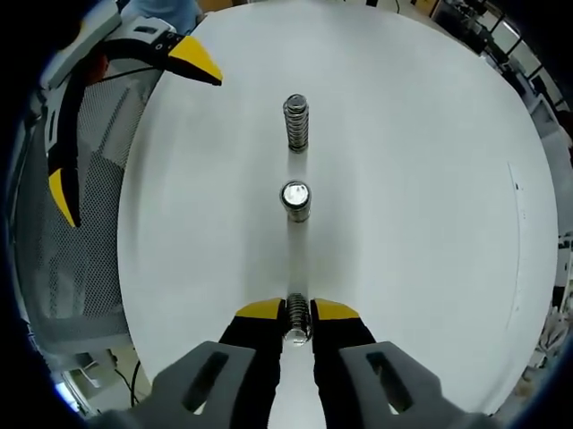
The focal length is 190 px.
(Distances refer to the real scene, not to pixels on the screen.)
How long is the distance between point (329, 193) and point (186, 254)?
13.1cm

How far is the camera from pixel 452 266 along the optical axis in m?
0.13

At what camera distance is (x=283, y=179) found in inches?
5.86

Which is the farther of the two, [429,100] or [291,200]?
[429,100]

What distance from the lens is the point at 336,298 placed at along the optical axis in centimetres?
13.6

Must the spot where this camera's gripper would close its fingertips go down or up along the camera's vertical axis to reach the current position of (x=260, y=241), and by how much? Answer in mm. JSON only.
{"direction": "up", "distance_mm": 44}

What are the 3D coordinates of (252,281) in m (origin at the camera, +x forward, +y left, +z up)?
(0.140, 0.033, -0.049)

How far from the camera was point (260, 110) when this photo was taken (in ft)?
0.52

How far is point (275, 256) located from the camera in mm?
142

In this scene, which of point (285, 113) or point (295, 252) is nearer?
point (285, 113)

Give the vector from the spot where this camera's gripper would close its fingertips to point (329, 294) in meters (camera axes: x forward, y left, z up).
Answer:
(0.011, -0.023, 0.003)

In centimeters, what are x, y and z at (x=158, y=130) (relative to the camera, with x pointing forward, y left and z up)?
(16.2, 16.0, 10.4)

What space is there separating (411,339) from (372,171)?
0.16m

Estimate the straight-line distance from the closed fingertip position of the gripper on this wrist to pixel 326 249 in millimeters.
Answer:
46

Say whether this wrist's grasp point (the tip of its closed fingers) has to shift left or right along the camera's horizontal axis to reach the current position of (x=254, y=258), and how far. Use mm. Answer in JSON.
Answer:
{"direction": "left", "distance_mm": 34}

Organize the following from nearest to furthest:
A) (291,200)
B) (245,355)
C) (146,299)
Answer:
(245,355), (291,200), (146,299)

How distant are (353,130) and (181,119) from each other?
0.18m

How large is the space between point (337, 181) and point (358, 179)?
0.061 feet

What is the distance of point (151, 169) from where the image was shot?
0.16m

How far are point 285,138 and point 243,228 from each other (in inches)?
3.31

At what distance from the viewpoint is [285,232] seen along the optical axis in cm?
14.4

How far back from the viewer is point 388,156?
149mm

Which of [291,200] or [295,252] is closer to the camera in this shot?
[291,200]

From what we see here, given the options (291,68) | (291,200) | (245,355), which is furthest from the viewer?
(291,68)

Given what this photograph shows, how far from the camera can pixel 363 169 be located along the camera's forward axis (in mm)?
148

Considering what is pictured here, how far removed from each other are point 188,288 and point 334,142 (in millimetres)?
180

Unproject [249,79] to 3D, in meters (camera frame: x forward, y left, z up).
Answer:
(0.165, 0.049, 0.153)
